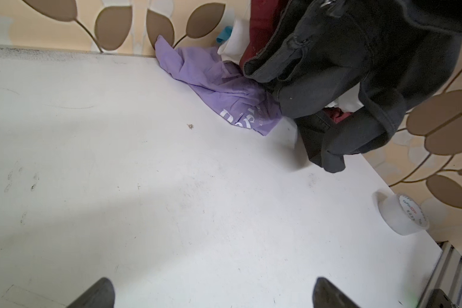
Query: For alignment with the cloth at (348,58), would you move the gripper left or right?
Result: Right
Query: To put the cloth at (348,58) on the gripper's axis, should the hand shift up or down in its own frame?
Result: Up
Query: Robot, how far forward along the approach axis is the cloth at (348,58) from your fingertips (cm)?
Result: About 33.3 centimeters
